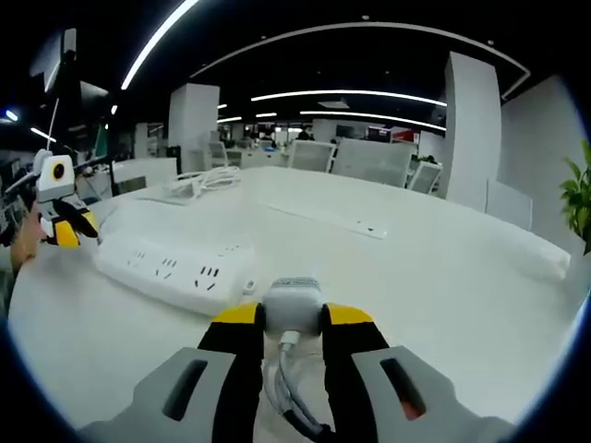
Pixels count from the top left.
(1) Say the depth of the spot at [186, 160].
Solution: 12.2ft
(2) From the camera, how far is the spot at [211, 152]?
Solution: 10.1ft
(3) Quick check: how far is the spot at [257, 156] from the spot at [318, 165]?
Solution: 4.4ft
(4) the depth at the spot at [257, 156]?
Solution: 9.0ft
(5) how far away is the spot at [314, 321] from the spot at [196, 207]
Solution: 1.2ft
